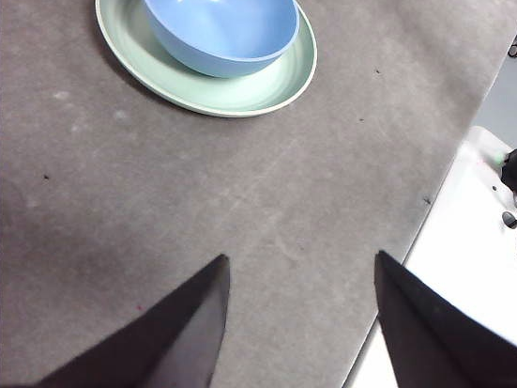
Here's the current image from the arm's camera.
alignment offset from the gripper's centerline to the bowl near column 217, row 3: left 86 millimeters and up 71 millimeters
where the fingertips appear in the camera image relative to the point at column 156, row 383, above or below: above
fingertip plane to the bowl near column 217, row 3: 347 millimeters
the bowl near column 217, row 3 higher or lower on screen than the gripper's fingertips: higher
